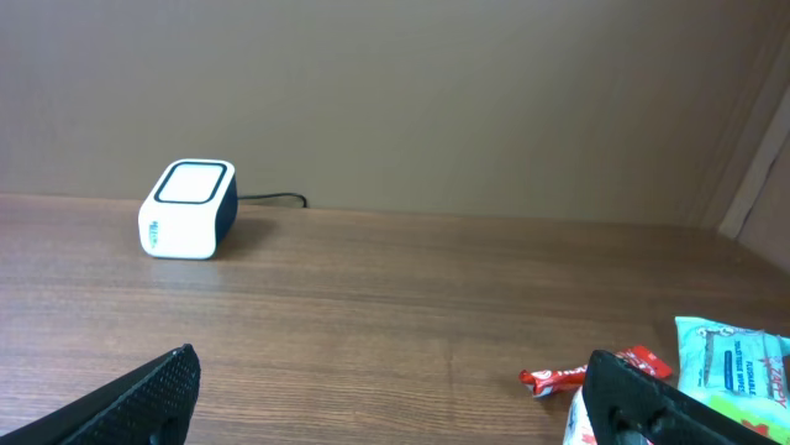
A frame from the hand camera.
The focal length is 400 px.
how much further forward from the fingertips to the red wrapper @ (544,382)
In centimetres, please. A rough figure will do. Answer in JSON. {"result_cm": 16}
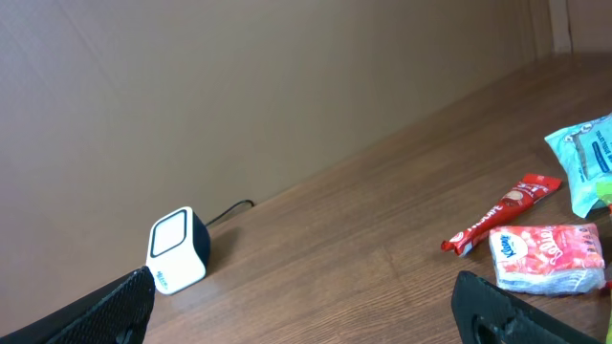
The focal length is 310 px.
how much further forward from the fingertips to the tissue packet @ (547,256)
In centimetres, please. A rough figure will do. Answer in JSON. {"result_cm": 12}
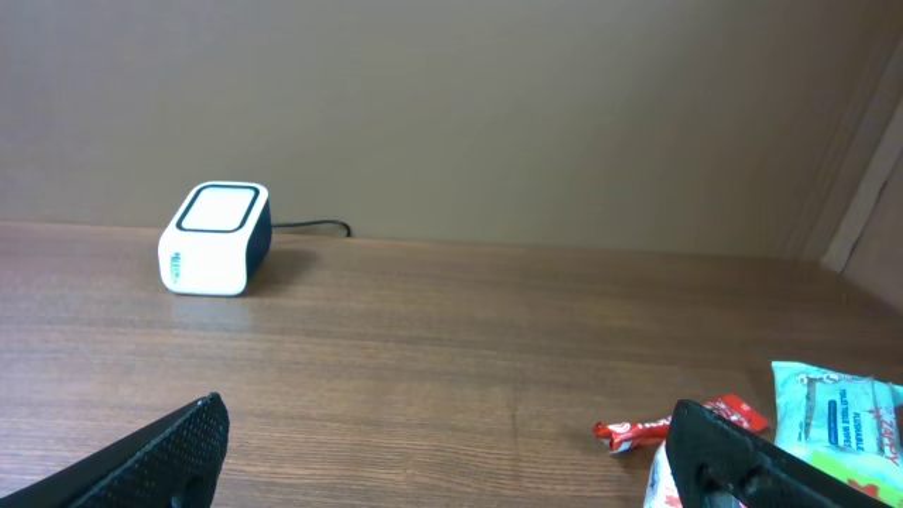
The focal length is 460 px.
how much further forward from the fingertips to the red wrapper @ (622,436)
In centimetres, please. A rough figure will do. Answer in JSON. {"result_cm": 16}
